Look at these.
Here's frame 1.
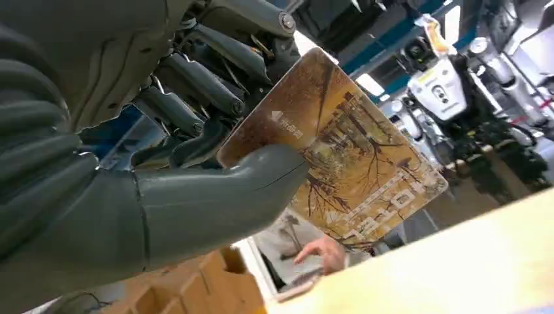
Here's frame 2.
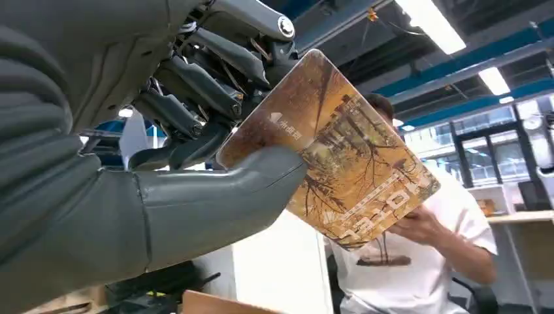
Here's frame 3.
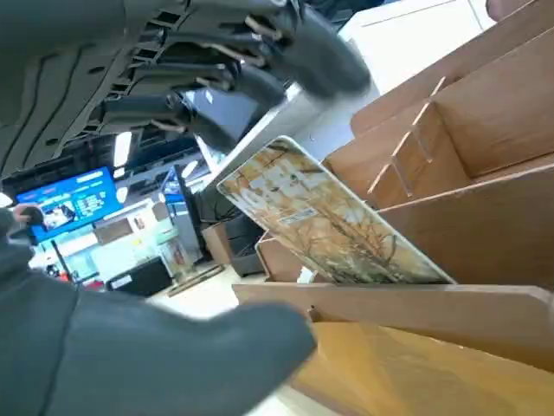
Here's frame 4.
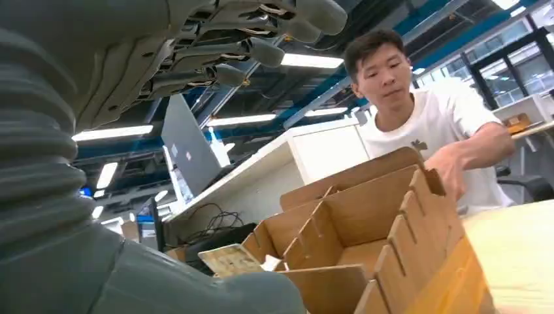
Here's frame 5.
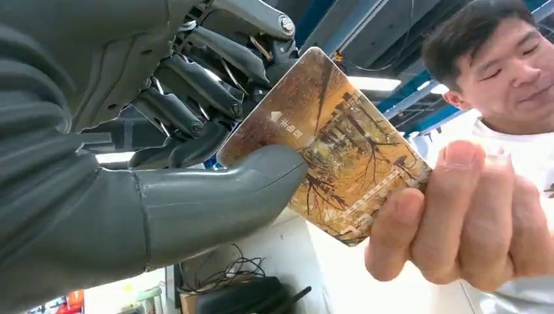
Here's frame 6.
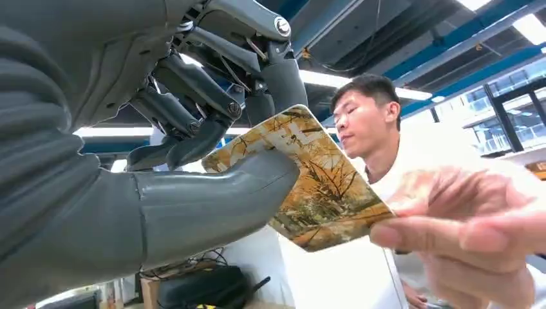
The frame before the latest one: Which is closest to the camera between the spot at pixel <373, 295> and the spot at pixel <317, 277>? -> The spot at pixel <373, 295> is in front.
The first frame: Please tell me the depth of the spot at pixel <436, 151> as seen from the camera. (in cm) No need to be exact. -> Roughly 182 cm.
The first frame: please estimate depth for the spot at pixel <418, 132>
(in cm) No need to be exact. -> Around 183 cm.
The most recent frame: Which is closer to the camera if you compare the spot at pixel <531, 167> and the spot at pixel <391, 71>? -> The spot at pixel <531, 167> is closest.
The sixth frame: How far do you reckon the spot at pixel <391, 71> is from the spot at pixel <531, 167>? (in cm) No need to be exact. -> ~218 cm
